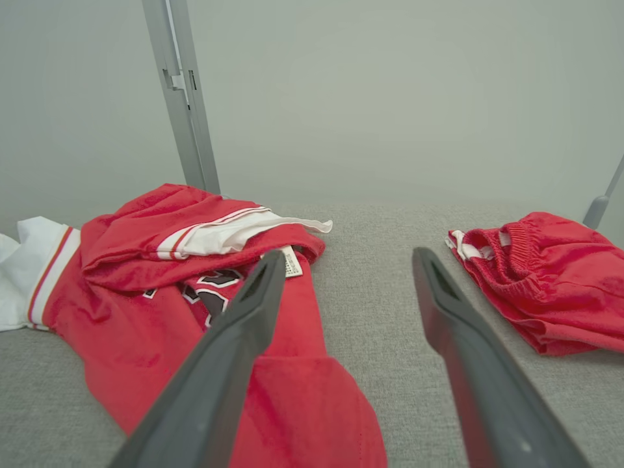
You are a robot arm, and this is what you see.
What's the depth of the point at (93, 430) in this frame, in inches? 7.3 in.
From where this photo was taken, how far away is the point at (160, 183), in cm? 75.4 cm.
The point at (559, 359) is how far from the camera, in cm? 21.4 cm.
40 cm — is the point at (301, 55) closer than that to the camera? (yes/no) No.
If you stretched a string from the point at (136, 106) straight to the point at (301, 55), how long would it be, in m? 0.351 m.
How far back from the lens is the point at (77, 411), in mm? 196 mm.
